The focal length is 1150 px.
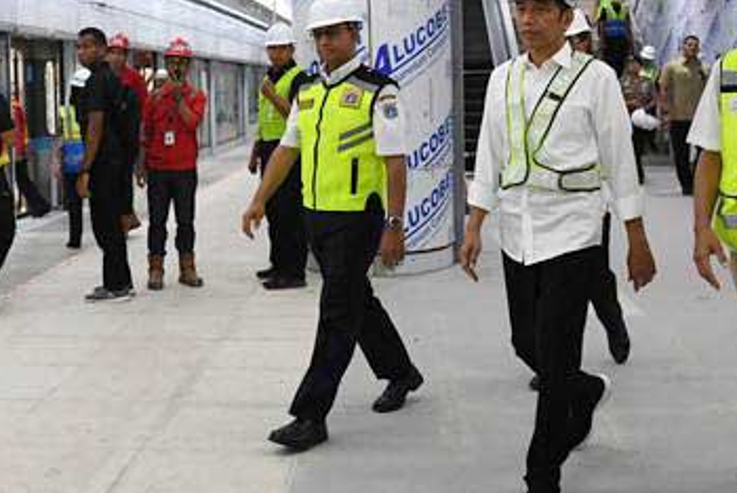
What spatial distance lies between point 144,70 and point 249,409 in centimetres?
1154

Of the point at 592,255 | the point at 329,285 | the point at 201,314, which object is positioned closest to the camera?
the point at 592,255

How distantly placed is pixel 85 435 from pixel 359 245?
1354 millimetres

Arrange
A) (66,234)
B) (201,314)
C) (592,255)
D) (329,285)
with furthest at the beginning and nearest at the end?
(66,234), (201,314), (329,285), (592,255)

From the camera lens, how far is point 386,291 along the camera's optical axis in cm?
756

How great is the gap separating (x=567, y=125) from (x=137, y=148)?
176 inches

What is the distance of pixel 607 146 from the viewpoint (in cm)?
366

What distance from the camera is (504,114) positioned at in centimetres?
381

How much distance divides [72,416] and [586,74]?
103 inches

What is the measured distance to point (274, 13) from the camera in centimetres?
2632

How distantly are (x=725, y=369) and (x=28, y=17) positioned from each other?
26.7 feet

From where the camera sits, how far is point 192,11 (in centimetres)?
2110

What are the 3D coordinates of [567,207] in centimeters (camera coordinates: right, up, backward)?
(62, 12, -363)

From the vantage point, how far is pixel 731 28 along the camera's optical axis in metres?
14.5

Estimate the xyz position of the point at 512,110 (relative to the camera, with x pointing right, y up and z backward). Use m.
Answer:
(0.47, 0.44, -3.77)

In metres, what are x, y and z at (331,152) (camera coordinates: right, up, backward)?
(-0.14, 0.36, -4.40)

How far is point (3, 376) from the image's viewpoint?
5563 millimetres

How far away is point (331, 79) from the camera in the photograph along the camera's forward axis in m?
4.47

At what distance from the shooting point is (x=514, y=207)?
12.3ft

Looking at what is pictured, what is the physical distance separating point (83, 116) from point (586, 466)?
441cm

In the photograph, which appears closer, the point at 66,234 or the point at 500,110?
the point at 500,110

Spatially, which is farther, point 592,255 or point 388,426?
point 388,426

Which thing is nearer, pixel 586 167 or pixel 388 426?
pixel 586 167
